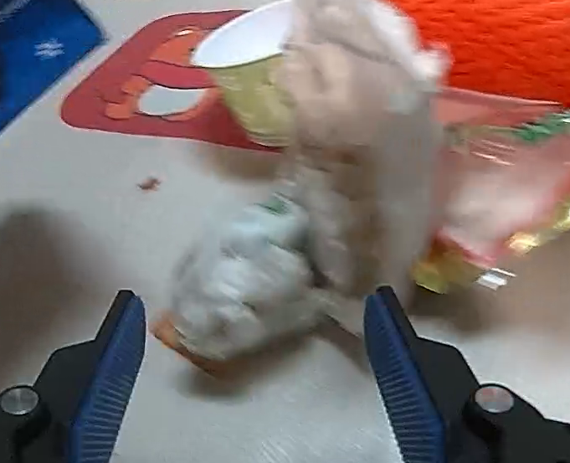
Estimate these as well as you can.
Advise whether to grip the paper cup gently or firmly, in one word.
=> Gently
What distance separates the white paper cup near (248, 74) from the camera?
=> Depth: 0.236 metres.
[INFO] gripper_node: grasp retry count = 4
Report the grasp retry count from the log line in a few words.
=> 4 retries
Please compare the pale crumpled bag near (356, 108) and the red-gold snack wrapper near (532, 192) and say which is nearer to the camera.
=> That's the pale crumpled bag.
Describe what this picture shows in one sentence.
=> A gripper with two dark fingers is over a pale surface cluttered with crumpled plastic, a paper cup, a red mat-like item with a cartoon design and a shiny wrapper.
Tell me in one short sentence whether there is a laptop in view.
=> No, there is no laptop in view.
